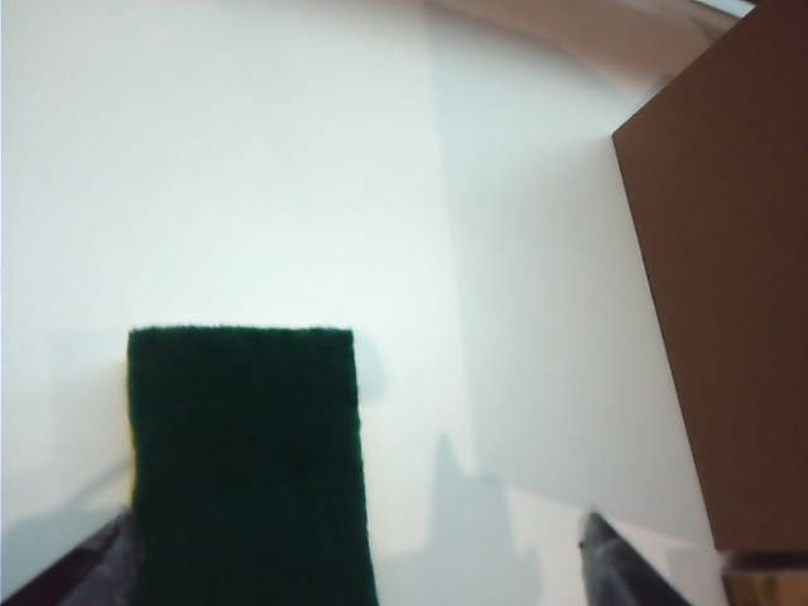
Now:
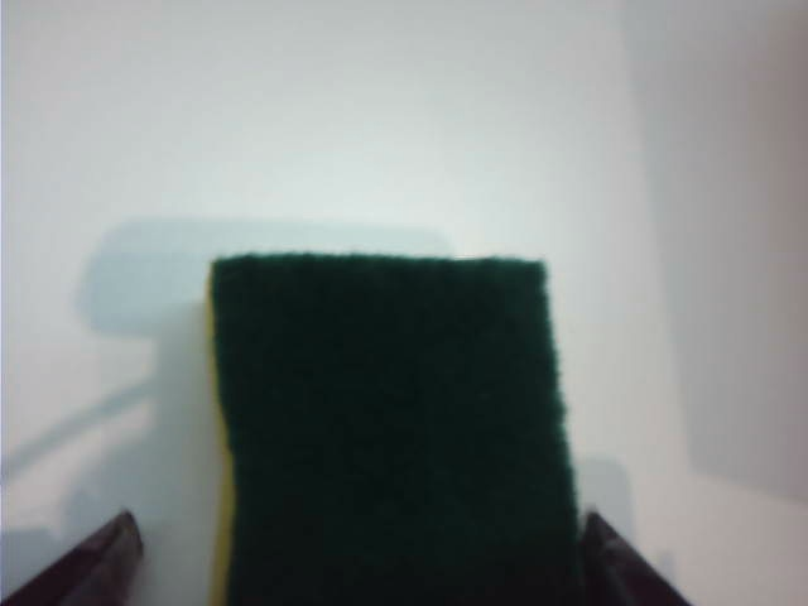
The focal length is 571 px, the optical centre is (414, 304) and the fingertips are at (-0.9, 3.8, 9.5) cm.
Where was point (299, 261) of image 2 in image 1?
[187, 331]
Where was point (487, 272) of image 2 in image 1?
[314, 337]
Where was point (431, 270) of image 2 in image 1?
[275, 336]
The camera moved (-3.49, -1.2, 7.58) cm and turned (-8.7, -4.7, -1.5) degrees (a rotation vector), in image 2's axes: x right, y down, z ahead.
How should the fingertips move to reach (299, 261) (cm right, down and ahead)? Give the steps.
Same point in image 1: (187, 331)
Lens distortion: small
With the camera's turn undone = (187, 331) rotated by (8.7, 4.7, 1.5) degrees = (239, 239)
Shift in x = 239 − 299 = -60 px
Pixels from centre = 239 − 414 = -175 px
Depth = (focal length × move right − pixels from centre × move ahead) / shift = (571 × (-3.49) − (-175) × 7.58) / (-60) = (-1992.79 − (-1326.5)) / (-60) = -666.29 / (-60) = 11.1 cm
Right of the camera = (x − centre x) × depth / focal length = (299 − 414) × 11.1 / 571 = -2.2 cm
Down from the camera = (y − centre y) × depth / focal length = (261 − 304) × 11.1 / 571 = -0.8 cm
Offset = (right, down, depth) − fingertips = (-2.2, -0.8, 11.1) − (-0.9, 3.8, 9.5) = (-1.3, -4.6, 1.6) cm
Between the fingers? no
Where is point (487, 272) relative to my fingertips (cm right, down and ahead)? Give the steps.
Same point in image 1: (314, 337)
Lens distortion: small
With the camera's turn undone = (314, 337) rotated by (8.7, 4.7, 1.5) degrees = (362, 248)
Shift in x = 362 − 487 = -125 px
Pixels from centre = 362 − 414 = -52 px
Depth = (focal length × move right − pixels from centre × move ahead) / shift = (571 × (-3.49) − (-52) × 7.58) / (-125) = (-1992.79 − (-394.16)) / (-125) = -1598.63 / (-125) = 12.8 cm
Right of the camera = (x − centre x) × depth / focal length = (487 − 414) × 12.8 / 571 = 1.6 cm
Down from the camera = (y − centre y) × depth / focal length = (272 − 304) × 12.8 / 571 = -0.7 cm
Offset = (right, down, depth) − fingertips = (1.6, -0.7, 12.8) − (-0.9, 3.8, 9.5) = (2.5, -4.5, 3.3) cm
Between the fingers? no
